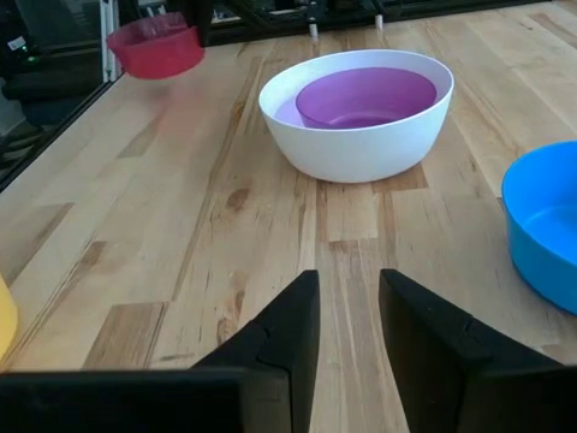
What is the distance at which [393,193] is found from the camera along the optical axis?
11.98 inches

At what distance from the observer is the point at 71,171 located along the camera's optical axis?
1.383ft

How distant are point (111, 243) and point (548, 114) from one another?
40.7cm

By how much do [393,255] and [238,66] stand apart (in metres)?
0.453

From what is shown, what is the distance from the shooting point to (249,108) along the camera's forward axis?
0.472 metres

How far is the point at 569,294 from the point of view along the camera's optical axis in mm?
186

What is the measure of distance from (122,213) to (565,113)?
0.417 metres

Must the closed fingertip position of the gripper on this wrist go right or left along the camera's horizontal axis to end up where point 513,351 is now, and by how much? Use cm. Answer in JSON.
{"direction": "right", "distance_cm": 1.8}

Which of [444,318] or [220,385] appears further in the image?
[444,318]

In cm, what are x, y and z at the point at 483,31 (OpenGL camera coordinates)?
(28.9, 27.3, -55.6)

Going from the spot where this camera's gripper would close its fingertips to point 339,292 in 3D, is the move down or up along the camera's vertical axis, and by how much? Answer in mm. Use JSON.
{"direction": "down", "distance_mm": 28}

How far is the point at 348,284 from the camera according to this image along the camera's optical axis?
0.245 m

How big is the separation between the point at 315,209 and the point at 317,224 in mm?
17

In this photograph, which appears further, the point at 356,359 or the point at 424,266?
the point at 424,266

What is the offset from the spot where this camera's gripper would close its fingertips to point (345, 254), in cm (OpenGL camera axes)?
(2.2, -0.7, -15.6)

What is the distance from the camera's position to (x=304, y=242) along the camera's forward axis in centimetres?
28.0

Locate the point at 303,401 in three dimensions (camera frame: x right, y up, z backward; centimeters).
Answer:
(0.3, -3.4, -7.2)

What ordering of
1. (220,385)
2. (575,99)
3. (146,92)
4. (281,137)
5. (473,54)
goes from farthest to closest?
1. (146,92)
2. (473,54)
3. (575,99)
4. (281,137)
5. (220,385)

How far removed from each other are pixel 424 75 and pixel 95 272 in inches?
12.44

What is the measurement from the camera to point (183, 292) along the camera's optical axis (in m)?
0.263

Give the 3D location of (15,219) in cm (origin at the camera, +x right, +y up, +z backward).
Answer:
(-24.8, -0.3, -36.7)

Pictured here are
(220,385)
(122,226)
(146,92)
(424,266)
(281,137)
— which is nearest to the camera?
(220,385)

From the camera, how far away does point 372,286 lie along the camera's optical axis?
9.44 inches

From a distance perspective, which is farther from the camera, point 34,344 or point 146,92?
point 146,92

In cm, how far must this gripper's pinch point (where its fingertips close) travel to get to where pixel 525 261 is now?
14.6

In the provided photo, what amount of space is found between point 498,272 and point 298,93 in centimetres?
23.9

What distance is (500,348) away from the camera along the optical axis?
60mm
